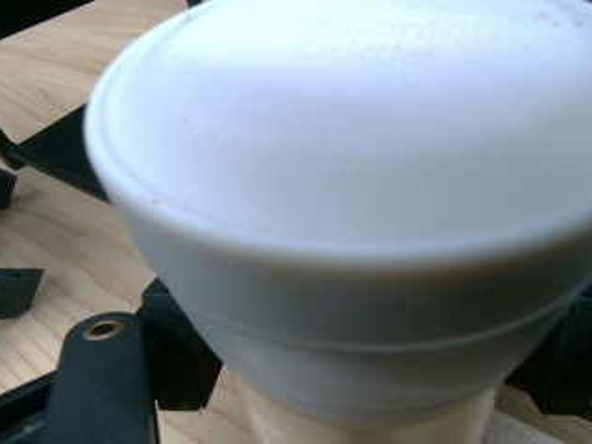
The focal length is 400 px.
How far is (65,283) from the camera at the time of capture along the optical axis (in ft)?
0.619

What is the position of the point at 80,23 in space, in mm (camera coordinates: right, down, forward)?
(-227, -211, 440)

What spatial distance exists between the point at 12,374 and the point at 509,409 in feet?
0.575

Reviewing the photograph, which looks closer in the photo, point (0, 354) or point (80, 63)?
point (0, 354)

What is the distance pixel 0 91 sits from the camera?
0.340m

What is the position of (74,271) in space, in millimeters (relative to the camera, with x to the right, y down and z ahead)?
(-102, 23, 194)

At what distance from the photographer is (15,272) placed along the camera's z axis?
0.556 ft

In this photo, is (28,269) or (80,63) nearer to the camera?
(28,269)

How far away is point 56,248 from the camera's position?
0.677ft

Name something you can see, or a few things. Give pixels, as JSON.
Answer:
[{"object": "cap", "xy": [385, 185]}]

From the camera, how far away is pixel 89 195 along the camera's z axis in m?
0.237

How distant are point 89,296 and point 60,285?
0.058 feet

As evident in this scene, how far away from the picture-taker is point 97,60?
1.196 feet

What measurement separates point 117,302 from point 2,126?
0.679ft

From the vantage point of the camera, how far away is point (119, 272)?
18.9 centimetres

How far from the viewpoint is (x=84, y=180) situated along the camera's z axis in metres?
0.230

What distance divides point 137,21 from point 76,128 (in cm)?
21.8
